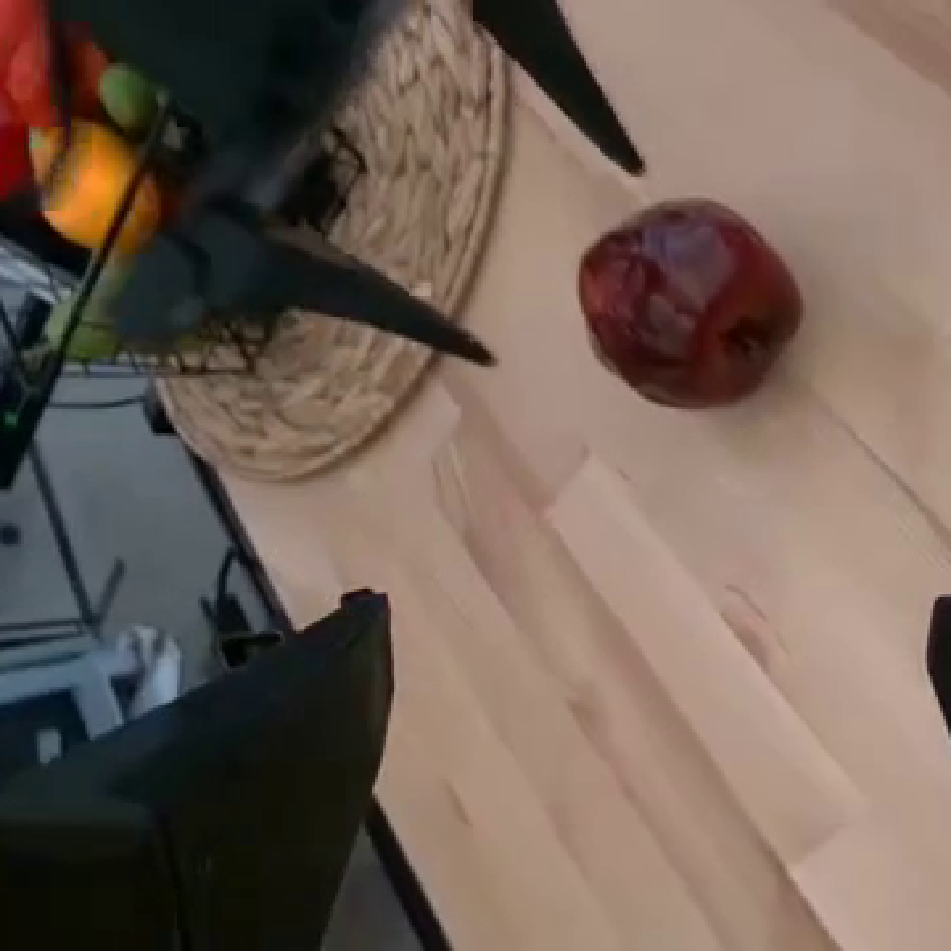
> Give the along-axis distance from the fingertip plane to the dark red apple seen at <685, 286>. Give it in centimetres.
20.8cm
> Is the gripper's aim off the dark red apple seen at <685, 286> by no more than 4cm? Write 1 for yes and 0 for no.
1
